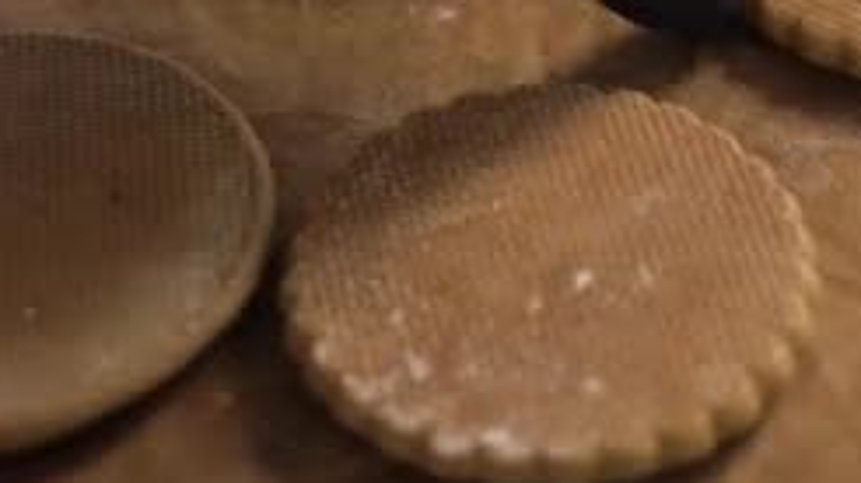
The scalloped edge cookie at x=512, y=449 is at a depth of forty-three centimetres.
